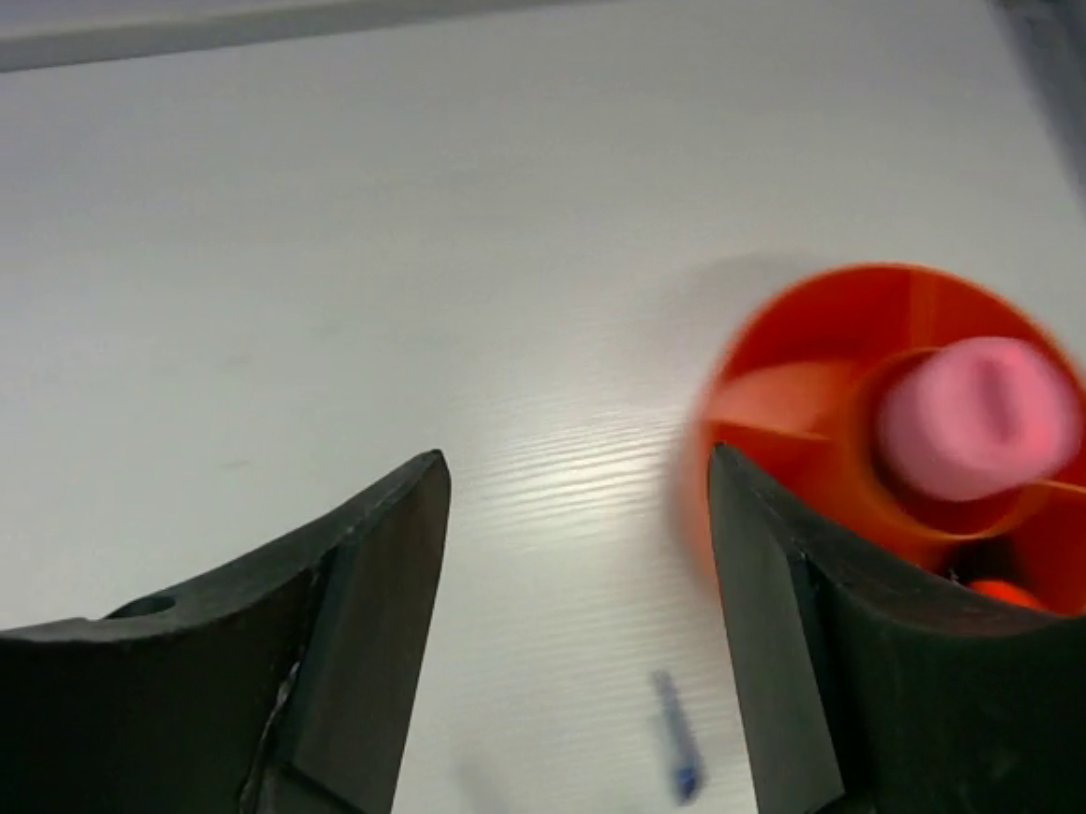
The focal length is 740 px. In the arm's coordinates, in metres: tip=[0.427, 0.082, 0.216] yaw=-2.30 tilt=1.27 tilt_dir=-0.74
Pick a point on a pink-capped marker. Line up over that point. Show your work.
Pink-capped marker: pixel (983, 420)
Where the gripper would land: (586, 579)
Error right in the picture ~ 0.112 m
Error up in the picture ~ 0.025 m
Picture right, in the arm's axes = (cos(yaw), sin(yaw)) = (cos(-2.30), sin(-2.30)) = (-0.666, -0.746)
Picture up, in the arm's axes = (-sin(yaw), cos(yaw)) = (0.746, -0.666)
Move = error right * picture right + error up * picture up = 0.112 * (-0.666, -0.746) + 0.025 * (0.746, -0.666) = (-0.056, -0.100) m
New position = tip + move = (0.427, 0.082) + (-0.056, -0.100) = (0.371, -0.018) m
Length of the move = sqrt((-0.056)**2 + (-0.100)**2) = 0.115 m
Lined up before moving (within 0.02 m)? 0.115 >= 0.02, so no
